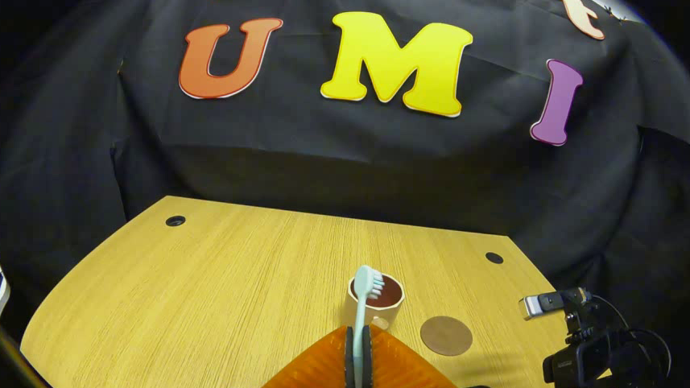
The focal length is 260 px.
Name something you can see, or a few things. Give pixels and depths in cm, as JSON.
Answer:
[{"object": "toothbrush", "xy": [363, 307], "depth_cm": 14.3}]

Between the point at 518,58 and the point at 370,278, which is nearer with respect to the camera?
the point at 370,278

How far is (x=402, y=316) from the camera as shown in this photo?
1.092 feet

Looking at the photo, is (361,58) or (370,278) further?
(361,58)

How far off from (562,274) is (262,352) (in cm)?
96.4

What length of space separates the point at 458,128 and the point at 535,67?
33.5cm

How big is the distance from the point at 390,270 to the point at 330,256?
0.382ft

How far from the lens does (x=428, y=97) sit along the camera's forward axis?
1.762 ft

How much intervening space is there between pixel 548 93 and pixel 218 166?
2.970 ft

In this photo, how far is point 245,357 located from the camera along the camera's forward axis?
229 mm

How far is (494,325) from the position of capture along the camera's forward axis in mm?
312

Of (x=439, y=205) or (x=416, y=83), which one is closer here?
(x=416, y=83)

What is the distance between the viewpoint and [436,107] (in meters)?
0.544

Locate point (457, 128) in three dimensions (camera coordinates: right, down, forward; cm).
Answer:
(26.7, -18.7, 55.7)

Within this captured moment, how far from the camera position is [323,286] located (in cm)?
38.3

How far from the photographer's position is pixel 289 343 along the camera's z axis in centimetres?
26.5

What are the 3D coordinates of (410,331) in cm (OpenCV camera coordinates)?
(9.2, 22.1, 30.5)

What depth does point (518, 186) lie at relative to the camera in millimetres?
597
